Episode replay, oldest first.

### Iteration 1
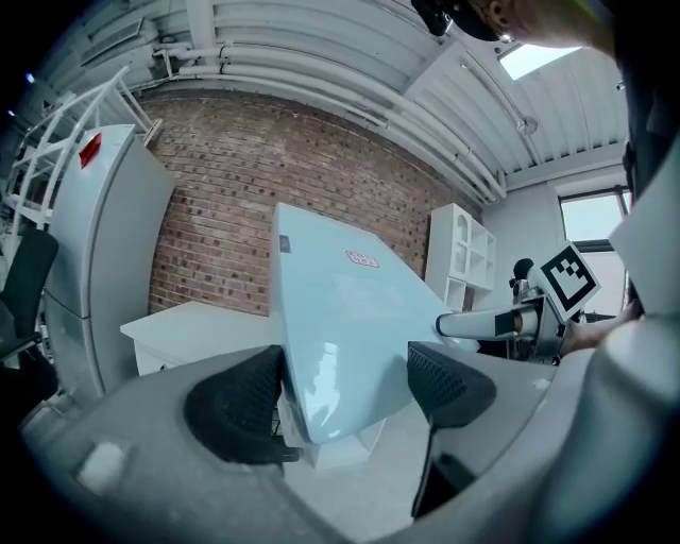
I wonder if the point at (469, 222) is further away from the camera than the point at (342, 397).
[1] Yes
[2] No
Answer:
1
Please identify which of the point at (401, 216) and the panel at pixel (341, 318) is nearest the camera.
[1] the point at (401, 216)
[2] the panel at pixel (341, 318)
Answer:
2
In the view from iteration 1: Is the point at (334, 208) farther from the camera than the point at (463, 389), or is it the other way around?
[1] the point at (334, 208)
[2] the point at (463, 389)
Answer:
1
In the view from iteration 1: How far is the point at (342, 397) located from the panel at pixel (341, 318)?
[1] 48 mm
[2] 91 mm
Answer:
1

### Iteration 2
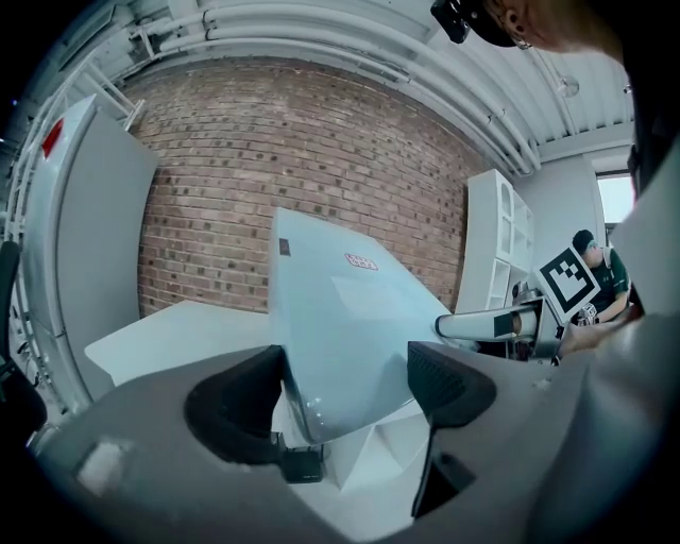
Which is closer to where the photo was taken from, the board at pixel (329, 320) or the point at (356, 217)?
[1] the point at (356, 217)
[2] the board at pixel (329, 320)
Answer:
2
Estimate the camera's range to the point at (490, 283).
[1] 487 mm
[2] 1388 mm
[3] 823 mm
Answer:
3
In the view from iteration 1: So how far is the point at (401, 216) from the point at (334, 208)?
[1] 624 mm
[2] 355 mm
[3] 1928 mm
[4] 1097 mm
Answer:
1
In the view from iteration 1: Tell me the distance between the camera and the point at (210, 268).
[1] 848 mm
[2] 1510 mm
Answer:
1
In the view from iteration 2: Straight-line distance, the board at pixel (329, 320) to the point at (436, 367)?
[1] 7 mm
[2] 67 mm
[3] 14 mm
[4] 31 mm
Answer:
2
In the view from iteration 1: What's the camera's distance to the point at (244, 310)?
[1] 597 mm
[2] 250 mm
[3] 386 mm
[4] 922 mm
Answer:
4
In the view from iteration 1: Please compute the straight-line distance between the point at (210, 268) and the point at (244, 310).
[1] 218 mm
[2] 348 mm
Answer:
2
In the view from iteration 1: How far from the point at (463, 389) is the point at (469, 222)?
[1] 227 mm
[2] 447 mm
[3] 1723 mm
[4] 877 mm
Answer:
3
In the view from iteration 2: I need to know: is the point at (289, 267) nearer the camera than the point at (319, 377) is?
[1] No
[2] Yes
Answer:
1
